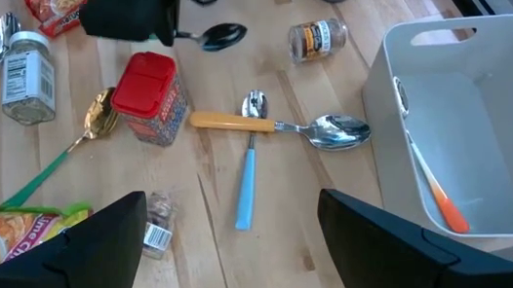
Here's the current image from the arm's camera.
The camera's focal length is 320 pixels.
Operator: Does a forward translation of 0.4 metres leave the gripper's fingertips short of the point level with the handle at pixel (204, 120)?
A) Yes B) No
Robot: B)
Operator: Tell me the move, in the camera's own directions (left/right, up/down, forward/back), that brings the red-capped spice jar at pixel (149, 103) to where the handle at pixel (204, 120) is.
A) left by 0.048 metres / down by 0.008 metres / forward by 0.068 metres B) right by 0.048 metres / down by 0.008 metres / forward by 0.068 metres
Robot: B)
